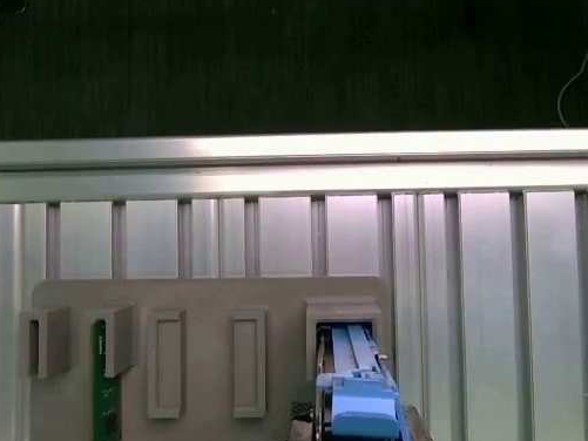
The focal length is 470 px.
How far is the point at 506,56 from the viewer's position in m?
1.048

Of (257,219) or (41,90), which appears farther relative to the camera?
(41,90)

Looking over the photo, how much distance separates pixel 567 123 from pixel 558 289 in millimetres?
939

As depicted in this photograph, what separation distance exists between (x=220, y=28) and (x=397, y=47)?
0.415m

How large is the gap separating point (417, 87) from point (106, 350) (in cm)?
96.5

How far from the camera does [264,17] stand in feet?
3.560

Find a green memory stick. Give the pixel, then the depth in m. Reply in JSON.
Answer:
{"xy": [98, 423], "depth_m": 0.251}

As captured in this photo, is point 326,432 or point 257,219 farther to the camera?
point 257,219

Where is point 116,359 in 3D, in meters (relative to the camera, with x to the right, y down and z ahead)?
(-0.095, 0.074, 0.254)

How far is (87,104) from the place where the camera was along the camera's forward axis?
110.1 centimetres

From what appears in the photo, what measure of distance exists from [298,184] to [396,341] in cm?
11.0

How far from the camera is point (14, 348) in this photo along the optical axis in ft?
0.926

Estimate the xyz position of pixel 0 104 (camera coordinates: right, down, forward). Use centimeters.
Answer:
(-68.4, -27.0, 112.1)

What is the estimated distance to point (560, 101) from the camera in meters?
1.034

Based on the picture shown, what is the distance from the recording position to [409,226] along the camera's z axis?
0.273 metres

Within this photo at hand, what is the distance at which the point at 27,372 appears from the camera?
253 mm

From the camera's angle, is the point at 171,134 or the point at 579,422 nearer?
the point at 579,422

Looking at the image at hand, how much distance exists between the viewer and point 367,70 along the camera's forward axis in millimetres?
1062
